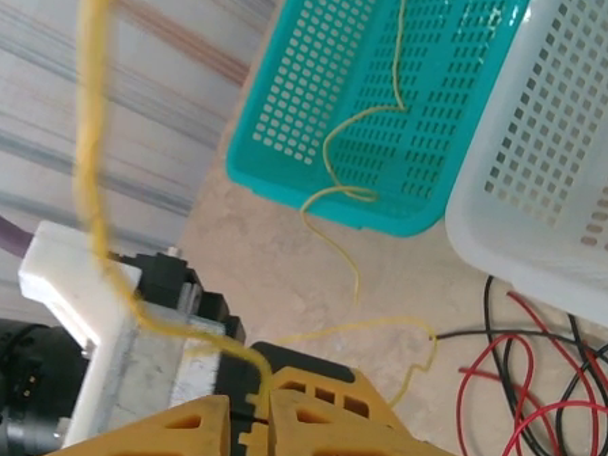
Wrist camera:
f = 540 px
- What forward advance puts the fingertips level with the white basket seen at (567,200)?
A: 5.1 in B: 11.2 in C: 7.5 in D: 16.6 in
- B
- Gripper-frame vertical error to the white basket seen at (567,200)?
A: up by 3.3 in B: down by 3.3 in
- B
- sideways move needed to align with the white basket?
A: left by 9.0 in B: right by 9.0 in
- B
